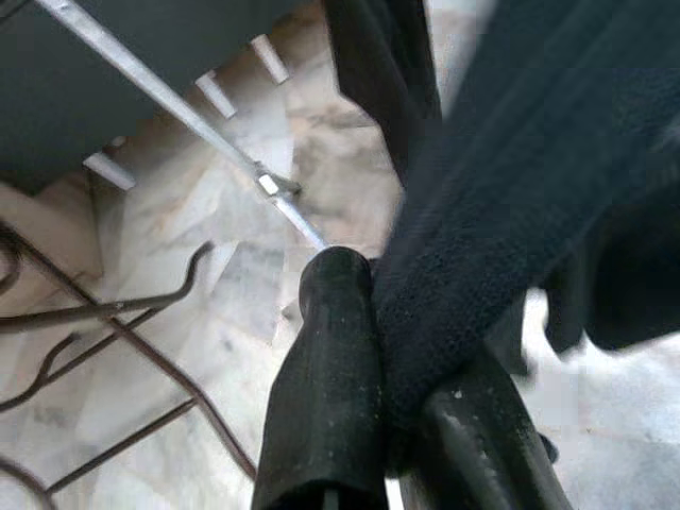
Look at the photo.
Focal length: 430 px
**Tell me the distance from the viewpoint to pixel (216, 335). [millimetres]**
1019

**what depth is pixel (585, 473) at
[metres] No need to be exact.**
0.67

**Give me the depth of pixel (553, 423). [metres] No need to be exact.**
0.71

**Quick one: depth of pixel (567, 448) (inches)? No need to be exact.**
27

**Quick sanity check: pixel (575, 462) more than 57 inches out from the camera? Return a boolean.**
False

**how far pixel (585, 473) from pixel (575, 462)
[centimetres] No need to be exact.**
2

